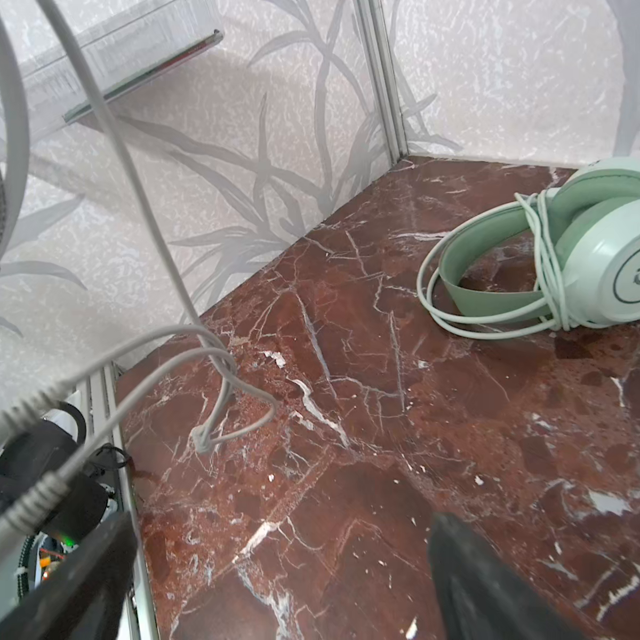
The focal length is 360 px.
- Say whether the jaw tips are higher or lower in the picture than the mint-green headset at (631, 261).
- Lower.
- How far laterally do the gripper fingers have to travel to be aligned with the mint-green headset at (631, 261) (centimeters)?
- Right: 28.1 cm.
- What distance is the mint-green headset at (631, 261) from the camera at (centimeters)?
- About 28.1 cm.
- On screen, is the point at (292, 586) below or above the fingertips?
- Below.
